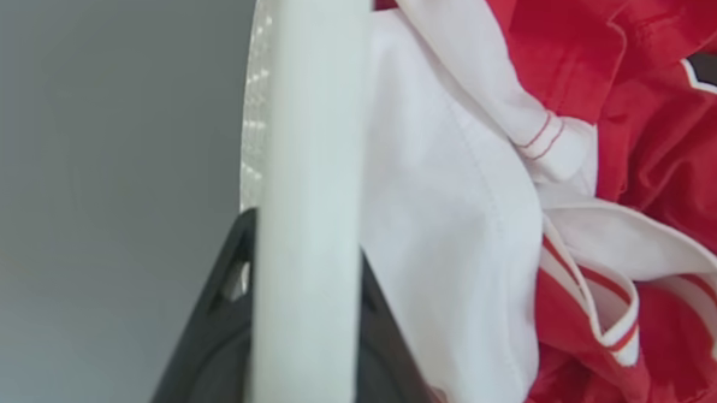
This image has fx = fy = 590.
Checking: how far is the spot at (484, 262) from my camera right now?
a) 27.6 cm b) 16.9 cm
b) 16.9 cm
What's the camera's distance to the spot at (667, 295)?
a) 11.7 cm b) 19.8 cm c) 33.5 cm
b) 19.8 cm
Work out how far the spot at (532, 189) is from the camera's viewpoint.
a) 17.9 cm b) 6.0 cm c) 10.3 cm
a) 17.9 cm
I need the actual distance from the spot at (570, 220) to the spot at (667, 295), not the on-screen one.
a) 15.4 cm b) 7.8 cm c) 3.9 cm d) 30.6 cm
c) 3.9 cm
